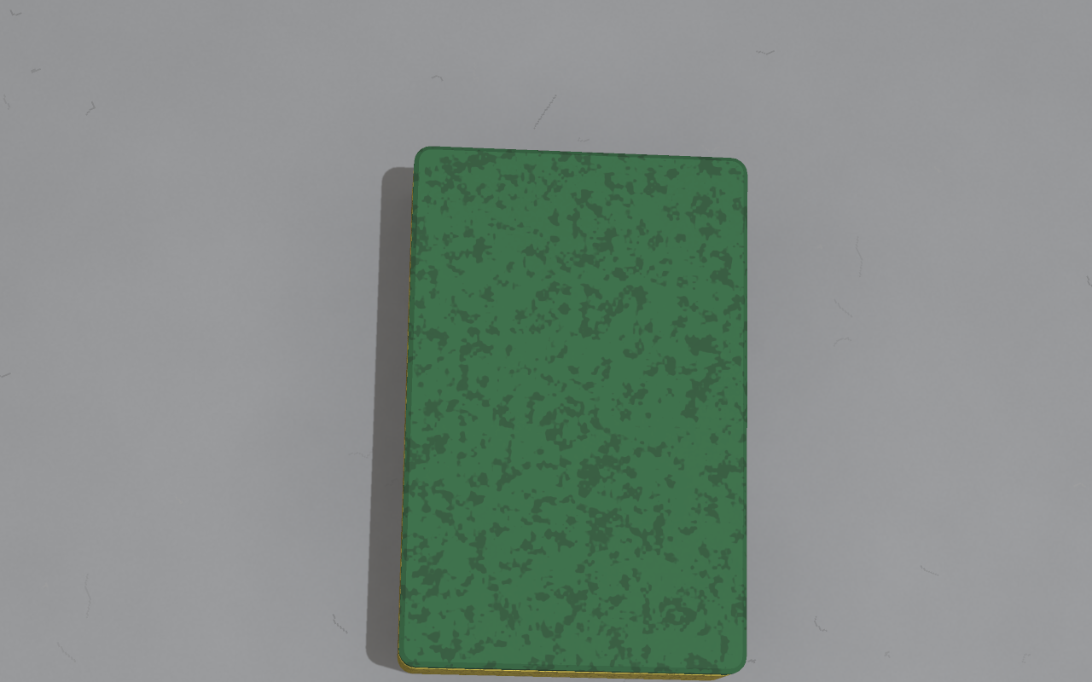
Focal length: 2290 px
The sponge near <575, 416> lies at roughly 46.5 cm from the camera.
Looking through the camera, the point at <688, 180> is about 47.7 cm away.
The point at <165, 443> lies at roughly 48.9 cm from the camera.
The distance from the point at <207, 5> to the sponge near <575, 416> is 12.9 cm.
The picture puts the point at <89, 476> at a depth of 48.6 cm.
The camera sees the point at <569, 517> at a depth of 46.1 cm.
